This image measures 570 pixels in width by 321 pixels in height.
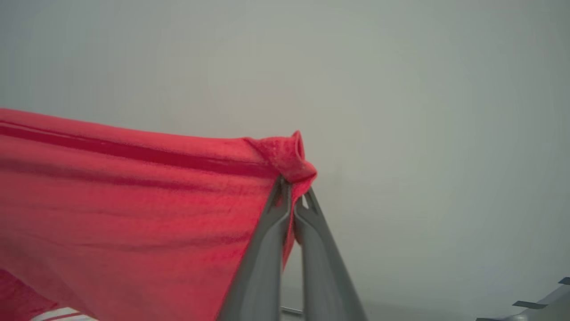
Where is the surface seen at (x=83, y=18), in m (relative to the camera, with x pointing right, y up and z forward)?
(-0.322, 0.225, 0.334)

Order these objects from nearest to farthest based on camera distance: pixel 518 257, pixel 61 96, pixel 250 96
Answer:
pixel 250 96 → pixel 61 96 → pixel 518 257

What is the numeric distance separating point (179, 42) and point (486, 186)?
1.596ft

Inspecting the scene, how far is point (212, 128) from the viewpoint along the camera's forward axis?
0.287 meters

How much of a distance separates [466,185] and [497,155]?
0.171 feet

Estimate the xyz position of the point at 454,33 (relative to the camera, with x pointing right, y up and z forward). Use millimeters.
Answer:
(251, 185, 311)

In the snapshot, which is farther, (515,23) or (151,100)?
(515,23)

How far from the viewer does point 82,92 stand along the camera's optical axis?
28.1cm

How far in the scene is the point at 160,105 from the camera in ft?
0.914

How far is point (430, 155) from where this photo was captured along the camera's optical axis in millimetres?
267

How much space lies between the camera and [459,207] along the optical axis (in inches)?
12.72

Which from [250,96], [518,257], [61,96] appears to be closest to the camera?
[250,96]

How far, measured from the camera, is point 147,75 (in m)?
0.260

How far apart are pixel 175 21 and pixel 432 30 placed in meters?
0.387

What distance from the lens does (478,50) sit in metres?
0.301

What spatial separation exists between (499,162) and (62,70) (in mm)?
564

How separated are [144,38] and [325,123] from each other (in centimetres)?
30.8

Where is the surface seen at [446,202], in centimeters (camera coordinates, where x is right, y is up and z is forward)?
(23.8, -6.4, 31.5)

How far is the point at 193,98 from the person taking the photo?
267 mm

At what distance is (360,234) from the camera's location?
37.6 cm

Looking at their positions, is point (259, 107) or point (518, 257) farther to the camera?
point (518, 257)

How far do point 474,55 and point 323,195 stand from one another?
296mm

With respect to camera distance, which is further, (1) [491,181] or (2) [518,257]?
(2) [518,257]
